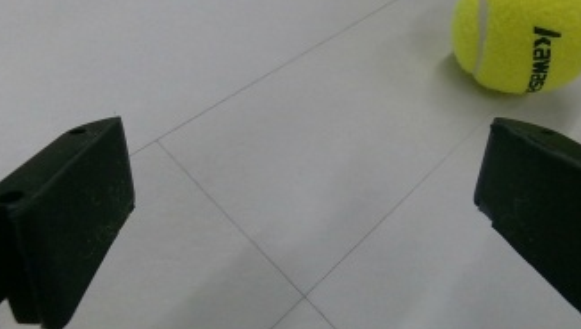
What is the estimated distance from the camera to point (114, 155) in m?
0.087

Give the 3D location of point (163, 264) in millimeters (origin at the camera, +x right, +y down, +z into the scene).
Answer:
(-46, 36, 137)

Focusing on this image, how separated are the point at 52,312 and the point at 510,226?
0.307ft

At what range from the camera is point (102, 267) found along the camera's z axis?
13.5 cm

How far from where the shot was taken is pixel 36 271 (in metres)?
0.062

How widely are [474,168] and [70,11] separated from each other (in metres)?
0.232

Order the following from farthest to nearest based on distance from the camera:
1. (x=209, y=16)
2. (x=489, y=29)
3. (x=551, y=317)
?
(x=209, y=16)
(x=489, y=29)
(x=551, y=317)

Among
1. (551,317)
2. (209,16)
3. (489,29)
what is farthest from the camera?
(209,16)

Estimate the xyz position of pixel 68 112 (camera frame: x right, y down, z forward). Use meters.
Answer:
(-0.102, -0.024, 0.175)

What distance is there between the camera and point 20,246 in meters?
0.059

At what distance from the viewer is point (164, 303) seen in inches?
5.08

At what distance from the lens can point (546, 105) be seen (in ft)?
0.664

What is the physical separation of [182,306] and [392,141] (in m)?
0.114

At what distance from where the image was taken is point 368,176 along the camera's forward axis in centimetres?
16.6

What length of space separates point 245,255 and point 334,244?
0.034 m

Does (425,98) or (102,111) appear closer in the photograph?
(102,111)

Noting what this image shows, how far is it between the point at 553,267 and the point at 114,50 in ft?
0.681

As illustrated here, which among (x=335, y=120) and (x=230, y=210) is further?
(x=335, y=120)

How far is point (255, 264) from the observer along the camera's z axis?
139mm

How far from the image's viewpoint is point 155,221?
146mm

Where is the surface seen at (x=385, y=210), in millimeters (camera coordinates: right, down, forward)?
(38, 19, 157)

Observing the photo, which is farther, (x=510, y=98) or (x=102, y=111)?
(x=510, y=98)

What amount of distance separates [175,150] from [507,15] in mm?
151
